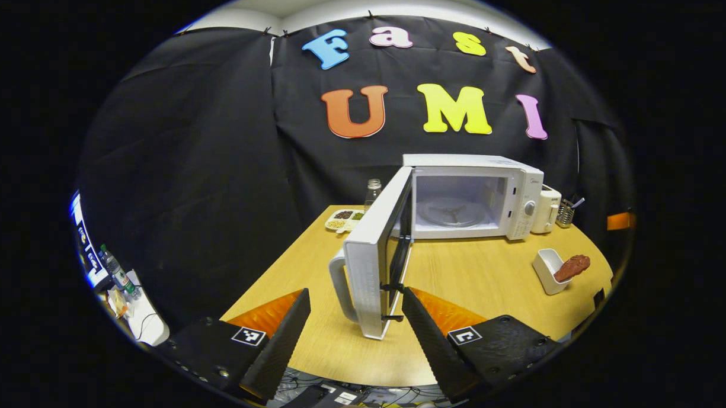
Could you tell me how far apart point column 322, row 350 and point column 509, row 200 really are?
around 58.3 centimetres
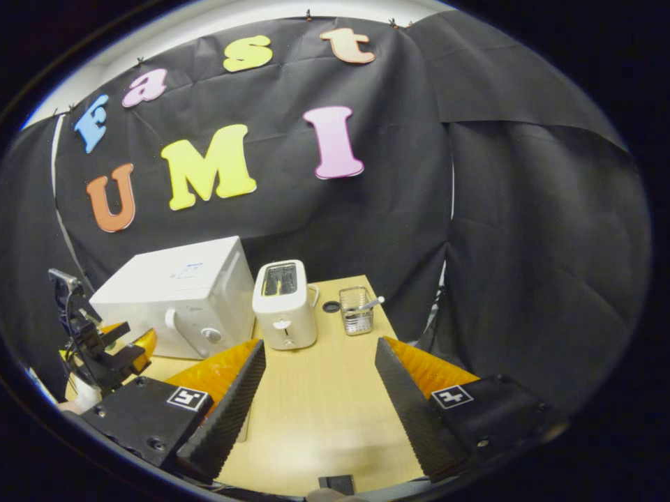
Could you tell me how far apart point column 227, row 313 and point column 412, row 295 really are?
around 87.4 centimetres
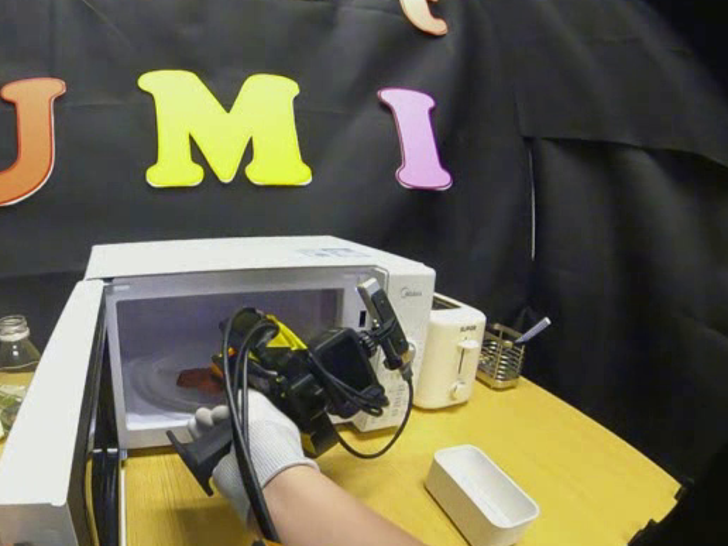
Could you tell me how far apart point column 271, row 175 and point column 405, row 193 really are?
around 32.9 centimetres
